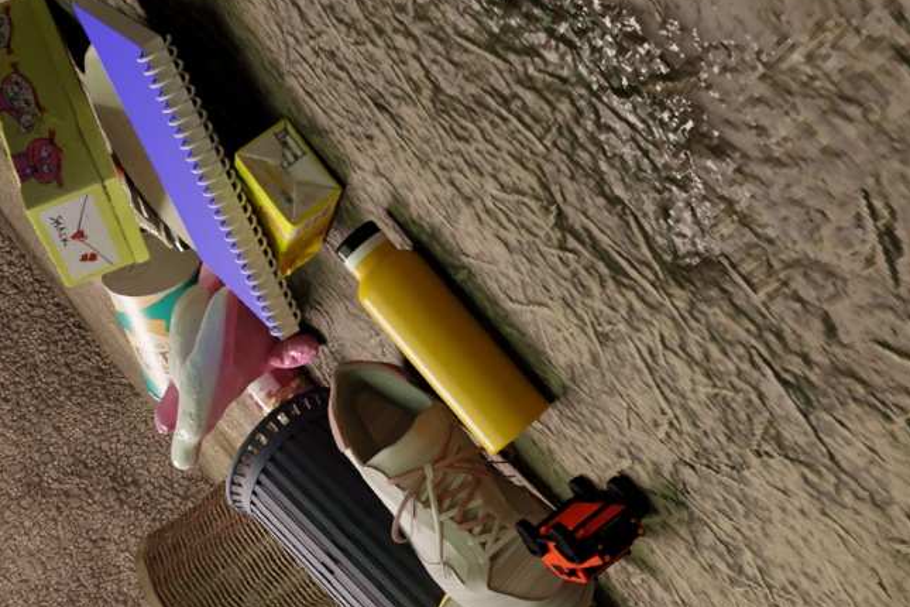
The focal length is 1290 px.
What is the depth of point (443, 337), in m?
0.70
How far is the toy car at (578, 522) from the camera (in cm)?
73.1
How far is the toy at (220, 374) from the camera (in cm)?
108.9
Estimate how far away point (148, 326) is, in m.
1.21
